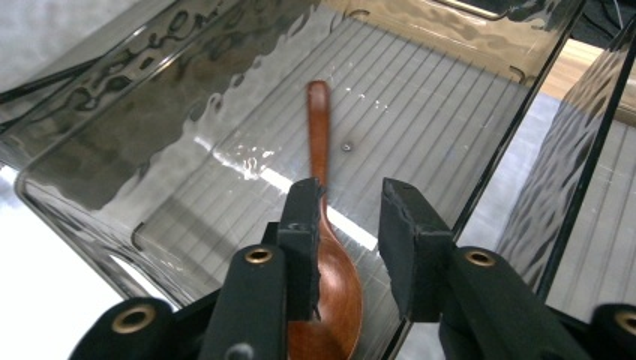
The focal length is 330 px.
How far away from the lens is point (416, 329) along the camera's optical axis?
0.163m

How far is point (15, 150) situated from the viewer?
149 millimetres

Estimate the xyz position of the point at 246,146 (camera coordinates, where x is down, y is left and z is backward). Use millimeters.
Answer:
(-23, 48, -220)

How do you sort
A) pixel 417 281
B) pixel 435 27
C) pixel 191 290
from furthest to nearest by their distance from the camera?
pixel 435 27 → pixel 191 290 → pixel 417 281

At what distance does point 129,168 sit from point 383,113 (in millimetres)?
159

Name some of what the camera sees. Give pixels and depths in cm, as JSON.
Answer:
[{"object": "brown wooden spoon", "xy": [318, 128], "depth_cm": 21.2}]

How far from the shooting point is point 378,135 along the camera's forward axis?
21.6cm

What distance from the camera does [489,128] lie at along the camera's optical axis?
21.0 cm

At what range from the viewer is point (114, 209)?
18.2 centimetres

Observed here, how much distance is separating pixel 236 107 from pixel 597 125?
0.187 metres

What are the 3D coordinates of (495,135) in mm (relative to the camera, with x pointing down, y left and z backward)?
(-28, -113, -206)

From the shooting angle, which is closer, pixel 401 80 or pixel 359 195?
pixel 359 195

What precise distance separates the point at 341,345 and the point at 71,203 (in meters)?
0.139

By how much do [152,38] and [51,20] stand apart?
0.518ft

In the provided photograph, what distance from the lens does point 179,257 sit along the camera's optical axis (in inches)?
7.36

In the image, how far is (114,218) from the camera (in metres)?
0.186

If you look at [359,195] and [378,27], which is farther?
[378,27]

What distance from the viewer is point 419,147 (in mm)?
209
